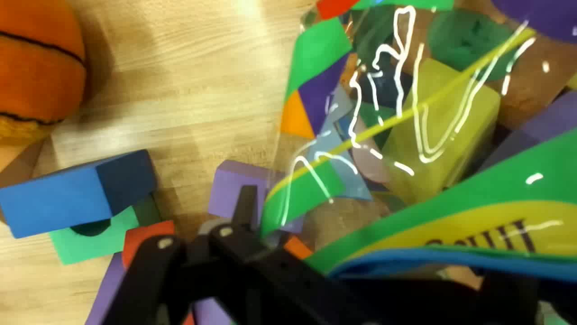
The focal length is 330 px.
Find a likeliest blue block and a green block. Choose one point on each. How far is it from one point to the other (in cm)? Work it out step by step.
Likeliest blue block: at (84, 193), depth ~ 21.7 cm
Green block: at (91, 240), depth ~ 26.3 cm
Gap across the image ~ 4.8 cm
Depth gap = 26.3 - 21.7 = 4.6 cm
Total distance = sqrt(gap across the image**2 + depth gap**2) = sqrt(4.8**2 + 4.6**2) = 6.6 cm
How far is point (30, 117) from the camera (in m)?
0.22
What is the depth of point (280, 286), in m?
0.08
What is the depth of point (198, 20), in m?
0.26
